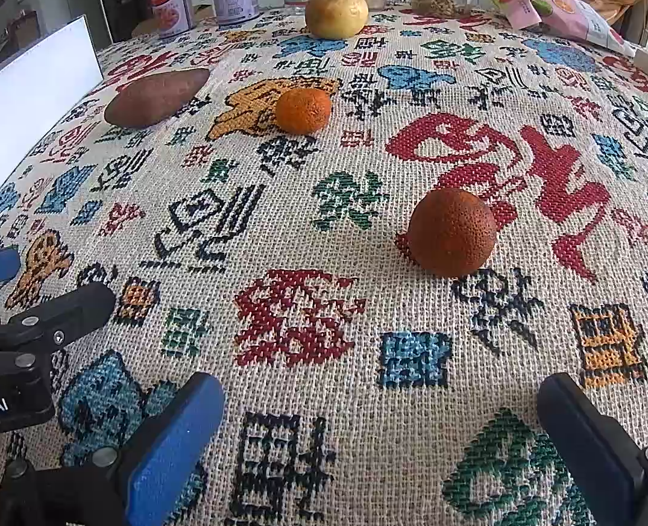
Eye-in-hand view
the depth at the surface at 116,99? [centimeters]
The depth is 22.9 cm.

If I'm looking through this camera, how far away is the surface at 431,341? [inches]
Roughly 4.6 in.

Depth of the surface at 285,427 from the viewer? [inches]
Roughly 4.1 in from the viewpoint.

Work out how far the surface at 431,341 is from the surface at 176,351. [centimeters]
It comes to 9.0 cm.

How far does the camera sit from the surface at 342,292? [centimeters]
Approximately 13.4 cm.

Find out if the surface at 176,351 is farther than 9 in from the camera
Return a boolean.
false

